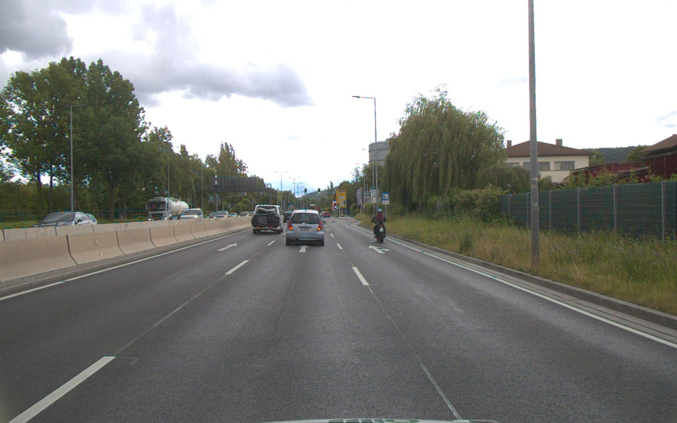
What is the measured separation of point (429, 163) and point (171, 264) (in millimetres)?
37023

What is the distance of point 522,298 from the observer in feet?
33.9

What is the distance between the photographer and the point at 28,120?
61.5m

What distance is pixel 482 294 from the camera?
1105 cm

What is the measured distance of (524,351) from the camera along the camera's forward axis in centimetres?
634

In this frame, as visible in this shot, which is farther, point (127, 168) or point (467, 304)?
point (127, 168)

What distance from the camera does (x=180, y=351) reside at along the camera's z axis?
20.2 feet

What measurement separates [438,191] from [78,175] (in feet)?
152

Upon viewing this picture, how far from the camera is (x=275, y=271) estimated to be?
15077 millimetres

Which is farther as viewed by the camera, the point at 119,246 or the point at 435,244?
the point at 435,244

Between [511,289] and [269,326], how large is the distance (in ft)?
19.9

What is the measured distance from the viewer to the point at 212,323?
773 centimetres

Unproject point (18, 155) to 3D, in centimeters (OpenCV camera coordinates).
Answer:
(-3403, -526, 5948)

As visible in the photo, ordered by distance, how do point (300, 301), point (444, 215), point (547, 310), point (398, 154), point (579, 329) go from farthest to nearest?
point (398, 154) > point (444, 215) > point (300, 301) > point (547, 310) > point (579, 329)

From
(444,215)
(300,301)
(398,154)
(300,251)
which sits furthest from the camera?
(398,154)

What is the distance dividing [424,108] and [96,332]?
48162mm

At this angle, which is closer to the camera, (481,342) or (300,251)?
(481,342)

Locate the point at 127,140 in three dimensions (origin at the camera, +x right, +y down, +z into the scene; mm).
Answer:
(-23846, -7070, 62722)

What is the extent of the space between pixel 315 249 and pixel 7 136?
39.9 metres

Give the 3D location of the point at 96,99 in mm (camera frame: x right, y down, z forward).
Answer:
(-31114, -13003, 71412)

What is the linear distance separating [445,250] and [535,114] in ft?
29.2

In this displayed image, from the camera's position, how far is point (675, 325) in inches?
309

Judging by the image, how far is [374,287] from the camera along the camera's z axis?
11873mm
